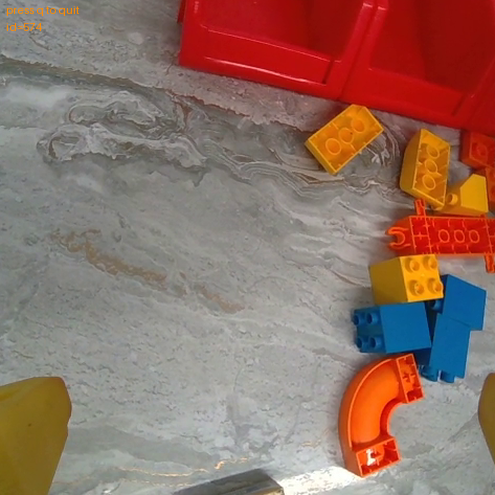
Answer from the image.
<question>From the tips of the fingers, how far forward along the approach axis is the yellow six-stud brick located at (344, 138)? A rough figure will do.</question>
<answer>25 cm</answer>
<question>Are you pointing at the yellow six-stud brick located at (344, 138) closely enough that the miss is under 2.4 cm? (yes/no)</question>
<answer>No</answer>
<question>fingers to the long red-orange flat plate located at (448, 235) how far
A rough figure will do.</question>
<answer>27 cm</answer>
